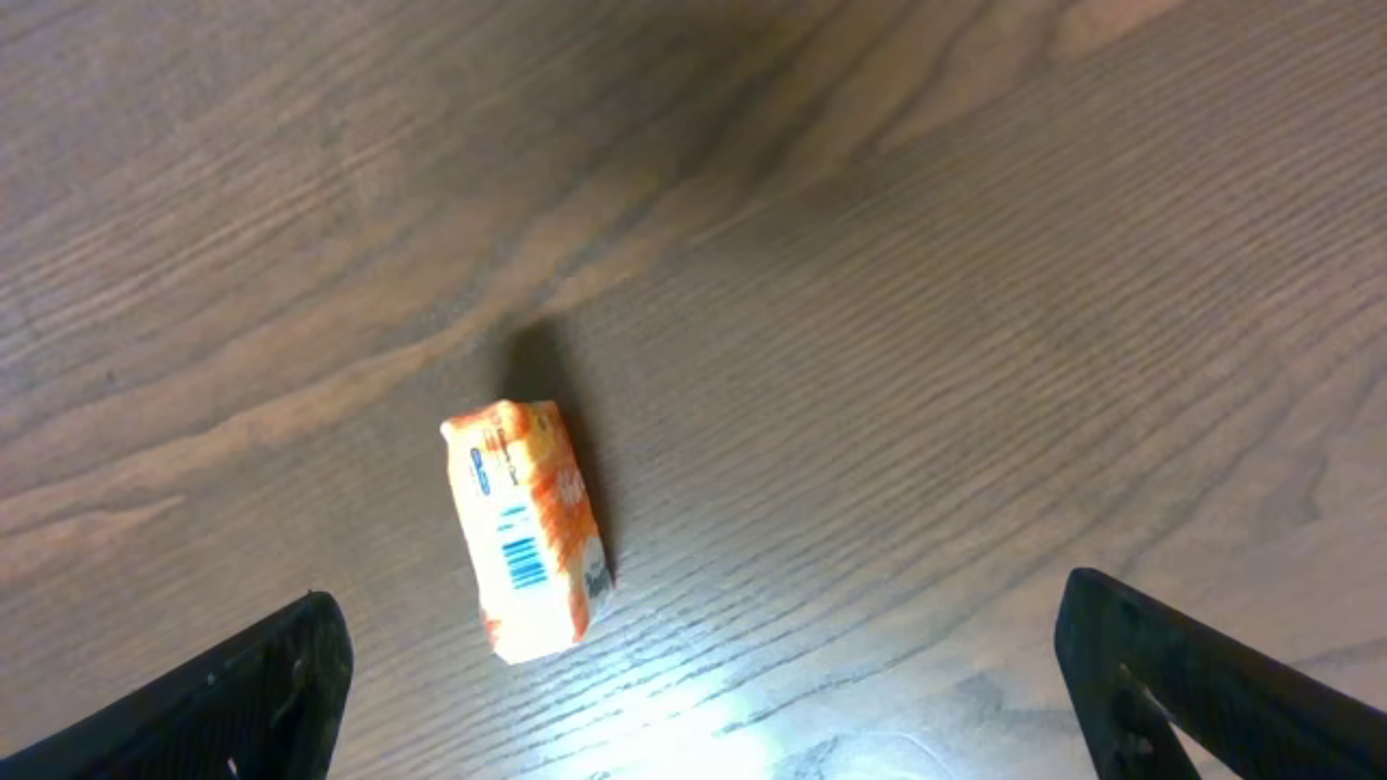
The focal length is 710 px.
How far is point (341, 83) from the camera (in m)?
0.268
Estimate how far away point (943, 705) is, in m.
0.246
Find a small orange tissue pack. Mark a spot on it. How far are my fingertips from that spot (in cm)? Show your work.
Where the fingertips would meet: pixel (685, 645), depth ≈ 9.5 cm
Small orange tissue pack: pixel (512, 464), depth ≈ 20.6 cm
Ahead = object depth - fingertip depth = 20.6 - 9.5 = 11.1 cm
Right of the fingertips ≈ -5.1 cm
Down from the fingertips ≈ -1.2 cm
Total distance = √(ahead² + right² + down²) = √(11.1² + (-5.1)² + (-1.2)²) = 12.3 cm
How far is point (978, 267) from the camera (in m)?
0.249
